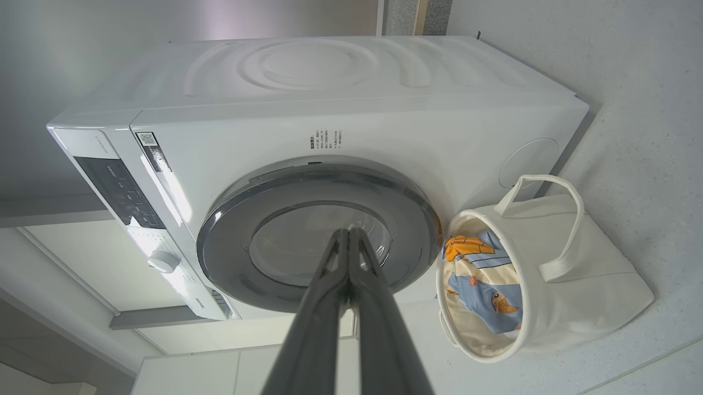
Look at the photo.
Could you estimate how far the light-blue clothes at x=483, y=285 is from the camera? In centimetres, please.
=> The light-blue clothes at x=483, y=285 sits about 46.2 cm away.
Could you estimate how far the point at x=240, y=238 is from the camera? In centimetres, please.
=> The point at x=240, y=238 sits about 50.4 cm away.
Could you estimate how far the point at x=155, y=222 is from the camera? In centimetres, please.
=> The point at x=155, y=222 sits about 48.7 cm away.
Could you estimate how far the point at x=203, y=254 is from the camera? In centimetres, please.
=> The point at x=203, y=254 sits about 49.3 cm away.
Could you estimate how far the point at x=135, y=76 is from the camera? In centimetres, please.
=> The point at x=135, y=76 sits about 51.7 cm away.
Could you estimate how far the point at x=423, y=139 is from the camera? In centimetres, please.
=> The point at x=423, y=139 sits about 42.9 cm away.
